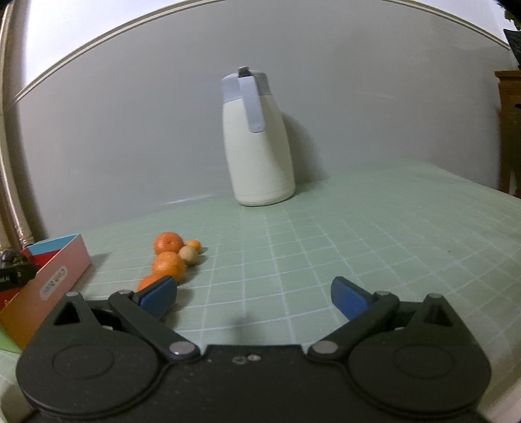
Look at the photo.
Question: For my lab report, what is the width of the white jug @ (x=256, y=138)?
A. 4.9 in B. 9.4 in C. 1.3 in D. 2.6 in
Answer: A.

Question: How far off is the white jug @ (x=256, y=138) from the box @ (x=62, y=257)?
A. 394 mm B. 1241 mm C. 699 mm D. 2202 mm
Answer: A.

